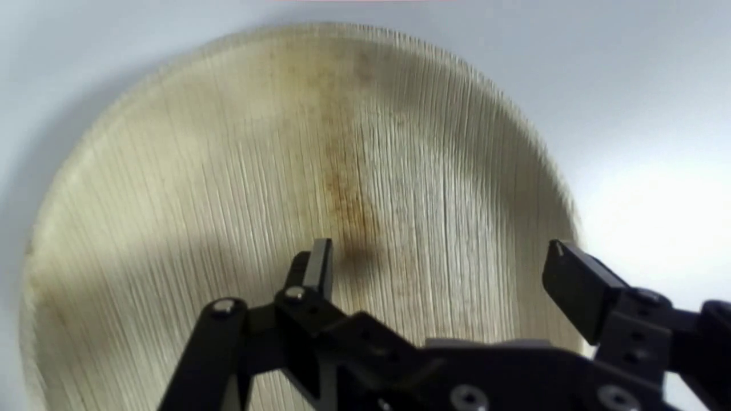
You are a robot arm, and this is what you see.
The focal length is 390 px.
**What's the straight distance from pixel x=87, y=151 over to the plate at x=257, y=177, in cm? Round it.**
7

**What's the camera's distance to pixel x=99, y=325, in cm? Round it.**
16

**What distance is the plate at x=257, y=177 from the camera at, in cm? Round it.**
17

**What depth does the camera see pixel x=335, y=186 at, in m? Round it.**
0.18

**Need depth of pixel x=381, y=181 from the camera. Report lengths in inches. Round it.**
7

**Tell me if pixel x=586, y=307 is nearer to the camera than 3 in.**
no

